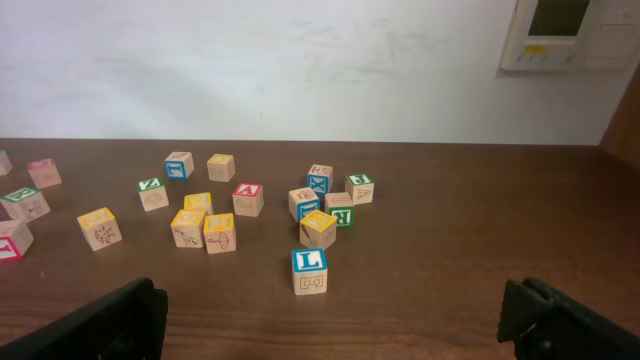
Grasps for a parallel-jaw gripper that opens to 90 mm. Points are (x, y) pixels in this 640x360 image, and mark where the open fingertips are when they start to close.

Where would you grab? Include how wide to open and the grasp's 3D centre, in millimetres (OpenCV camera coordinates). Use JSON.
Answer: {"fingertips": [[163, 246], [225, 209]], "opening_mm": 87, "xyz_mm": [-142, 56, 383]}

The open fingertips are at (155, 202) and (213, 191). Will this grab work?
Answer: No

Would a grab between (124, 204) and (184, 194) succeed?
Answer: Yes

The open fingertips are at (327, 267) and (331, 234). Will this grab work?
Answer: No

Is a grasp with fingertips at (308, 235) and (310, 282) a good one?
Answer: No

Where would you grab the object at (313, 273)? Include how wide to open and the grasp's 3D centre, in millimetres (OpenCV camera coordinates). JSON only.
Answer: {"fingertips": [[281, 280], [335, 275]], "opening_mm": 53, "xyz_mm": [-8, 96, 316]}

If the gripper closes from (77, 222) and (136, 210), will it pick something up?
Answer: No

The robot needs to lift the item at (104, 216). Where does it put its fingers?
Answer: [[68, 243], [132, 231]]

